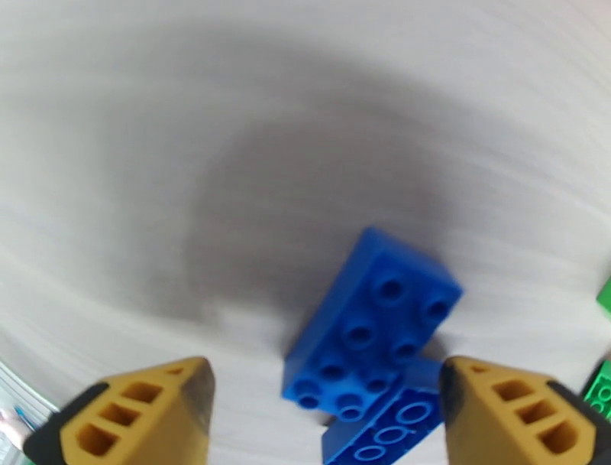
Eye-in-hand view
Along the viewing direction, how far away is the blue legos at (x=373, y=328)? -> 8.4 centimetres.
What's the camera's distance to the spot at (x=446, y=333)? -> 11.4 centimetres.
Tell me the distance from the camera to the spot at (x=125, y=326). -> 11.0 centimetres.
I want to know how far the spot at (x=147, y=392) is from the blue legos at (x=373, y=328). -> 6.8 centimetres.
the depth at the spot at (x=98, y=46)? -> 7.6 centimetres.
